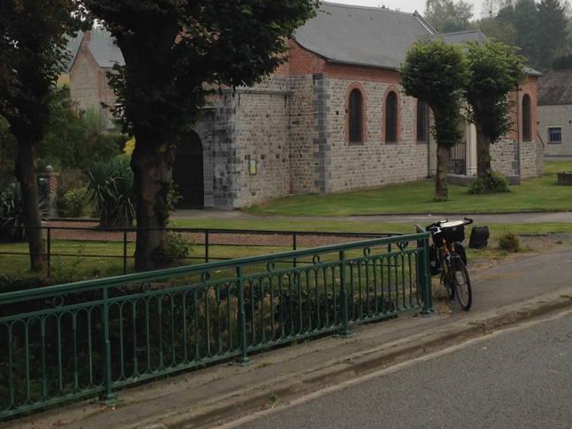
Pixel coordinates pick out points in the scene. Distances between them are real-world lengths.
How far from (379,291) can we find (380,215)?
19.4 m

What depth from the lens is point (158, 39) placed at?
16.5m

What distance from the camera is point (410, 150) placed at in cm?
4530

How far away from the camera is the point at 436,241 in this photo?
36.2 feet

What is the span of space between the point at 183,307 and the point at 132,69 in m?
9.73

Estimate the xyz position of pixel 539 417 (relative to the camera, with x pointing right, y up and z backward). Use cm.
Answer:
(173, -139, -635)

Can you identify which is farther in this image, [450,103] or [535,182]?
[535,182]

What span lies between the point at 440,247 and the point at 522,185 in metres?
30.0

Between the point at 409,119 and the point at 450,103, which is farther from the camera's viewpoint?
the point at 409,119

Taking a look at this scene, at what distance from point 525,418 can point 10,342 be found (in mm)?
3495

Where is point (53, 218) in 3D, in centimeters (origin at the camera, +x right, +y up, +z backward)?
(-759, -11, -3054)

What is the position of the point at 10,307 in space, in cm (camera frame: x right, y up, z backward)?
(-442, -148, -1513)

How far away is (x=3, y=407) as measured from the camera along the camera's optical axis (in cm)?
805

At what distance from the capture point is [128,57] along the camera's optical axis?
672 inches

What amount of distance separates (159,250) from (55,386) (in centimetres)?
769

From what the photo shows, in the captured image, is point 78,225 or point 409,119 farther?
point 409,119

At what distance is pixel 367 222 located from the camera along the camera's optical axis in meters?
26.2

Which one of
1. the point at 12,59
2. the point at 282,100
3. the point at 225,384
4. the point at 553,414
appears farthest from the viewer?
the point at 282,100

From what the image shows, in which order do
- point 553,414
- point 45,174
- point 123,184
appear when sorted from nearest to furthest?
point 553,414 → point 123,184 → point 45,174

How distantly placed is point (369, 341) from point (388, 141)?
35106mm

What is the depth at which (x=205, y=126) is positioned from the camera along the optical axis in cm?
3740

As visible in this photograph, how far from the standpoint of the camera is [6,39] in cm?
1111

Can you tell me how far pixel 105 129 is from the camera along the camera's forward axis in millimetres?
45326
